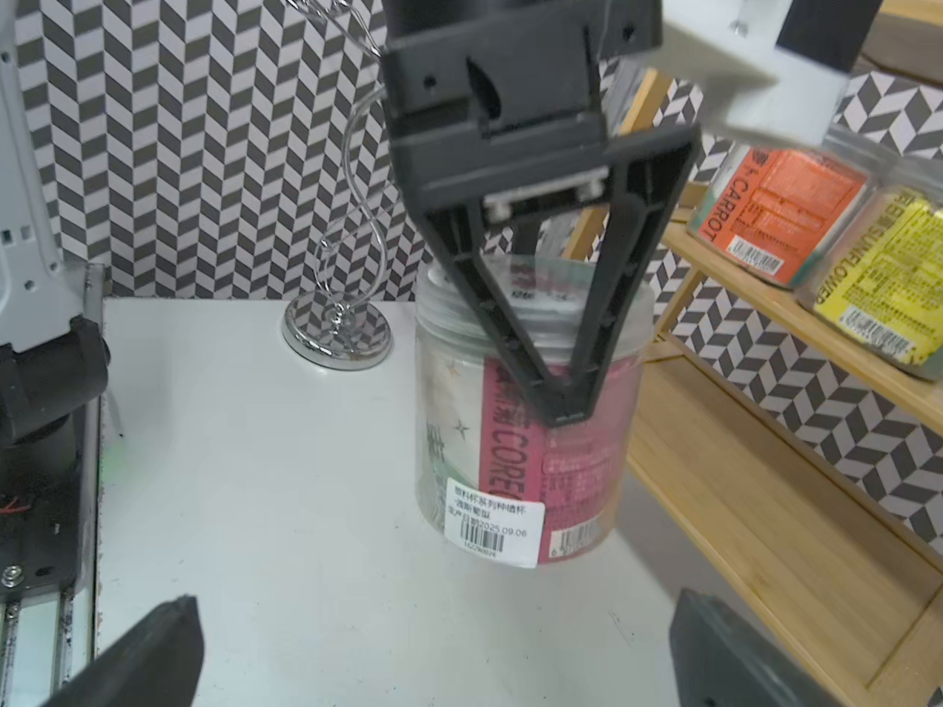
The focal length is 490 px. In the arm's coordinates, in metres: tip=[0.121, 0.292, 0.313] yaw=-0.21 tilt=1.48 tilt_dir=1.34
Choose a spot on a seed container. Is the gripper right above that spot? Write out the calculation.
Seed container: pixel (520, 453)
Spot straight below the gripper: below the picture
Gap right in the picture ≈ 0.040 m
Gap up in the picture ≈ 0.064 m
Picture right, in the arm's axes = (cos(yaw), sin(yaw)) = (cos(-0.21), sin(-0.21)) = (0.978, -0.208)
Picture up, in the arm's axes = (-sin(yaw), cos(yaw)) = (0.208, 0.978)
Move = gap right · picture right + gap up · picture up = 0.040 · (0.978, -0.208) + 0.064 · (0.208, 0.978) = (0.052, 0.054) m
New position = tip + move = (0.121, 0.292) + (0.052, 0.054) = (0.173, 0.346) m
Length of the move = √(0.052² + 0.054²) = 0.075 m
Lined up (within 0.02 m)? 0.075 ≥ 0.02, so no
